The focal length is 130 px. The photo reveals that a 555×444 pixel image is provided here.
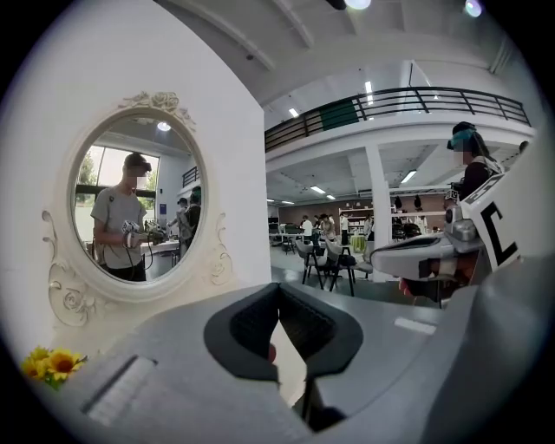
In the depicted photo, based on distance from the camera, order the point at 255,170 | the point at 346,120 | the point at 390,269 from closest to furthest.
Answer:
1. the point at 390,269
2. the point at 255,170
3. the point at 346,120

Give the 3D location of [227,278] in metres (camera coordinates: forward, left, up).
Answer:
(0.527, 0.215, -0.256)

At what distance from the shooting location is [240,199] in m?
0.647

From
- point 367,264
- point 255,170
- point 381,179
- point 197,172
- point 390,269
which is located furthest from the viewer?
point 367,264

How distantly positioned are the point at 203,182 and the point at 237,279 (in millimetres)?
458

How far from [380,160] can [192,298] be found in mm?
2679

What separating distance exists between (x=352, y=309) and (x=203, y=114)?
2.362ft

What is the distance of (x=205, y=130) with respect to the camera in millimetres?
449

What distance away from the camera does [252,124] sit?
76.2 cm

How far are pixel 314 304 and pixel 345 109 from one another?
3397 mm

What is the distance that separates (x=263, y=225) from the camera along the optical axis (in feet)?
2.679

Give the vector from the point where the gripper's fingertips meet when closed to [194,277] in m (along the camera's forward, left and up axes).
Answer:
(0.299, 0.306, -0.155)

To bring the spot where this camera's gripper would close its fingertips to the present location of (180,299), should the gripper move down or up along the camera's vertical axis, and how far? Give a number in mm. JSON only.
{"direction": "down", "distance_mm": 221}

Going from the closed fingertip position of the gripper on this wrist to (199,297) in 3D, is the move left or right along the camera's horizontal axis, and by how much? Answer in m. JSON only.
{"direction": "left", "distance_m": 0.300}

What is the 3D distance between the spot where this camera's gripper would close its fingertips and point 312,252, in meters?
2.009

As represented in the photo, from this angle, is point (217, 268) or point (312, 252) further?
point (312, 252)

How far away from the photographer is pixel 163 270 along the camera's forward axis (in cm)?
34.1

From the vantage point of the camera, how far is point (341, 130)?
198.3 cm

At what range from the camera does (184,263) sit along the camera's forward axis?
1.259 ft

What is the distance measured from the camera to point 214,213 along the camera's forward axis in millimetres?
490

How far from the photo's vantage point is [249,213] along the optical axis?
70.4 cm

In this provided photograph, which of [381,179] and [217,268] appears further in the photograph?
[381,179]

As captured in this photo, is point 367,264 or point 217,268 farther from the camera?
point 367,264

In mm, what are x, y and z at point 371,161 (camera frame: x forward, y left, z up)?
(1767, -1562, 975)

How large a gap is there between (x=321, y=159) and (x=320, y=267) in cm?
214.1

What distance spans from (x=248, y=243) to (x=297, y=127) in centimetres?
327.0

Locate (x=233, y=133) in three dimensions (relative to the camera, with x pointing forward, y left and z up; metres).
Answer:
(0.603, 0.228, 0.464)
